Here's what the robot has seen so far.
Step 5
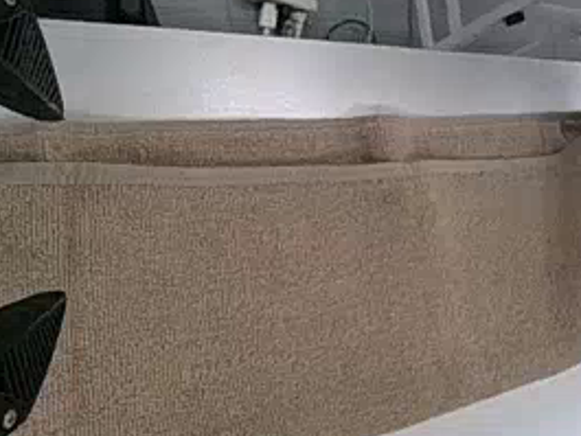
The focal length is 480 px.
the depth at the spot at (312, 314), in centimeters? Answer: 26.3cm
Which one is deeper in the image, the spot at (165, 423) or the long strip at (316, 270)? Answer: the long strip at (316, 270)
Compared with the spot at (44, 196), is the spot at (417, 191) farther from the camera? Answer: yes
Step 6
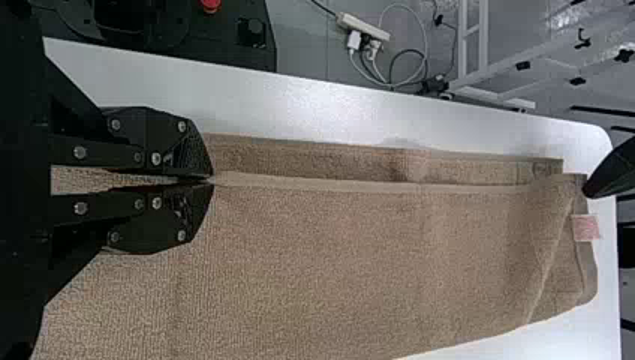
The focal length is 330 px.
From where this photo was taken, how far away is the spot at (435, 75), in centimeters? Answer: 131.9cm
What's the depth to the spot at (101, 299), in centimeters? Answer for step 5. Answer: 21.4cm
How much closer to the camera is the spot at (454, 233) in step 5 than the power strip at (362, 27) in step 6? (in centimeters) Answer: 83.4cm
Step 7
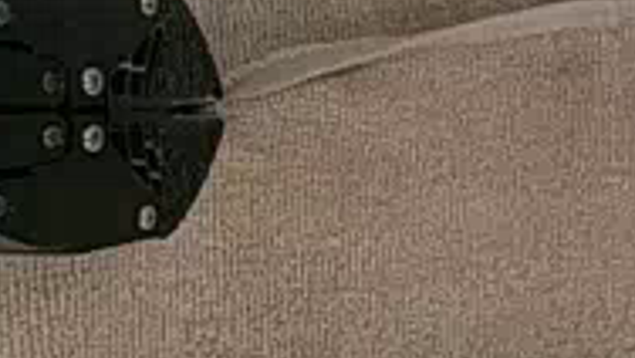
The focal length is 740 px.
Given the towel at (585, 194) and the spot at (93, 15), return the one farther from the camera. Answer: the towel at (585, 194)
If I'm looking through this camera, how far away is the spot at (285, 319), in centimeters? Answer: 22.8cm
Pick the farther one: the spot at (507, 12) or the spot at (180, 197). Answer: the spot at (507, 12)
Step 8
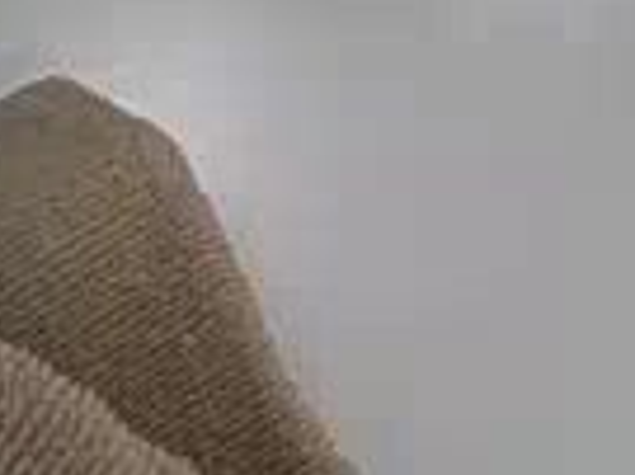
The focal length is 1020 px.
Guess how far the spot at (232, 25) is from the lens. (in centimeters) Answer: 28.5cm
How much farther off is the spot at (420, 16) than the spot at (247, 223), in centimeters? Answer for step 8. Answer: 6.7cm
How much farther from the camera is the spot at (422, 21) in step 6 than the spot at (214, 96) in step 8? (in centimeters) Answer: 105.8cm
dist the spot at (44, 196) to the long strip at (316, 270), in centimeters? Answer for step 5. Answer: 14.6cm
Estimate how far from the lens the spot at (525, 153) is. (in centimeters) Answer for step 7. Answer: 24.1cm
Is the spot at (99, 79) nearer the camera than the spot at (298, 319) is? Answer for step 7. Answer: yes
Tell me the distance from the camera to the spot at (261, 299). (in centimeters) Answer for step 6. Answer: 23.7cm
